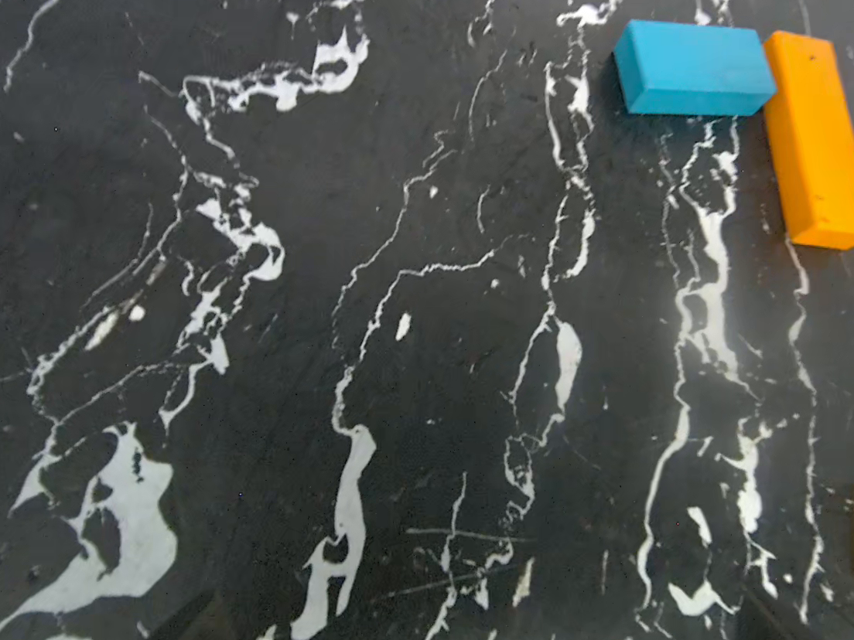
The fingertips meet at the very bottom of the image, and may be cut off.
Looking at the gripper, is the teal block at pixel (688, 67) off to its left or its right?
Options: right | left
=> right
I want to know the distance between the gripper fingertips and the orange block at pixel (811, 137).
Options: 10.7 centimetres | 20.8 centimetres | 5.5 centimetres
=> 20.8 centimetres
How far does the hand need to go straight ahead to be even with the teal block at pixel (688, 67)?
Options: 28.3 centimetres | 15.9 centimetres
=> 15.9 centimetres
